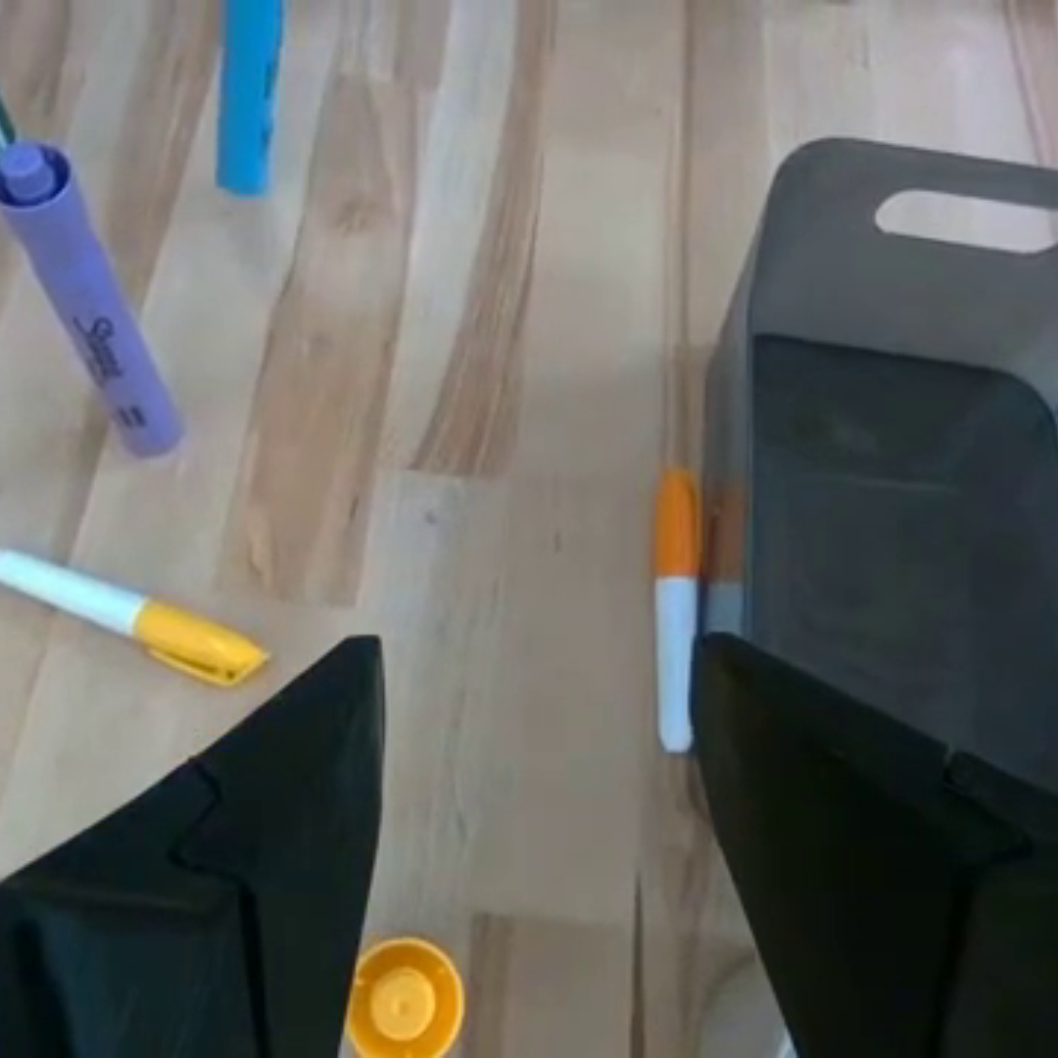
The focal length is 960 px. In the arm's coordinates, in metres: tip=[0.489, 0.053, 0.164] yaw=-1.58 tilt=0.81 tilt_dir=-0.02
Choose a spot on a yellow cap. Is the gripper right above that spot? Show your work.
Yellow cap: pixel (395, 1000)
Where the gripper would land: (497, 866)
Error right in the picture: about -0.027 m
Error up in the picture: about -0.033 m
Picture right, in the arm's axes = (cos(yaw), sin(yaw)) = (cos(-1.58), sin(-1.58)) = (-0.009, -1.000)
Picture up, in the arm's axes = (-sin(yaw), cos(yaw)) = (1.000, -0.009)
Move = error right * picture right + error up * picture up = -0.027 * (-0.009, -1.000) + (-0.033) * (1.000, -0.009) = (-0.033, 0.027) m
Goal = tip + move = (0.489, 0.053) + (-0.033, 0.027) = (0.456, 0.080) m
Distance to move = sqrt((-0.033)^2 + 0.027^2) = 0.043 m
Lined up (within 0.02 m)? 0.043 >= 0.02, so no
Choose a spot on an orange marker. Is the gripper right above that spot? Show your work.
Orange marker: pixel (677, 603)
Where the gripper would land: (497, 866)
Error right in the picture: about 0.053 m
Error up in the picture: about 0.073 m
Picture right, in the arm's axes = (cos(yaw), sin(yaw)) = (cos(-1.58), sin(-1.58)) = (-0.009, -1.000)
Picture up, in the arm's axes = (-sin(yaw), cos(yaw)) = (1.000, -0.009)
Move = error right * picture right + error up * picture up = 0.053 * (-0.009, -1.000) + 0.073 * (1.000, -0.009) = (0.073, -0.054) m
Goal = tip + move = (0.489, 0.053) + (0.073, -0.054) = (0.562, -0.001) m
Distance to move = sqrt(0.073^2 + (-0.054)^2) = 0.091 m
Lined up (within 0.02 m)? 0.091 >= 0.02, so no
